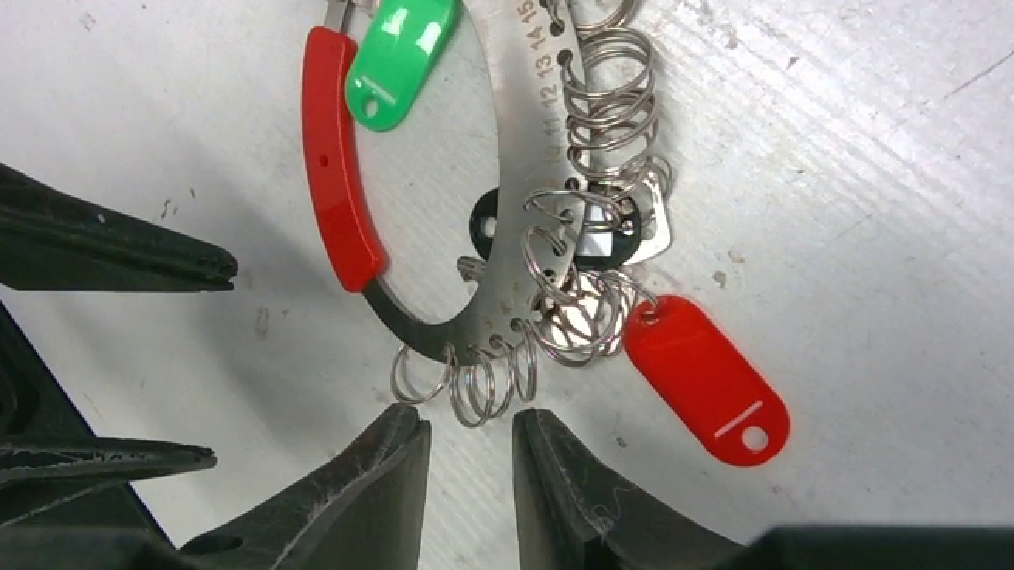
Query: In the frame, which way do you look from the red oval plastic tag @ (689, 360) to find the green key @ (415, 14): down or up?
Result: up
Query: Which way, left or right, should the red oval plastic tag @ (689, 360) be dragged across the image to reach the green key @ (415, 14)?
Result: left
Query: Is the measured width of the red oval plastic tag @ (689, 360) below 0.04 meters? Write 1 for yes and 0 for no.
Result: 1
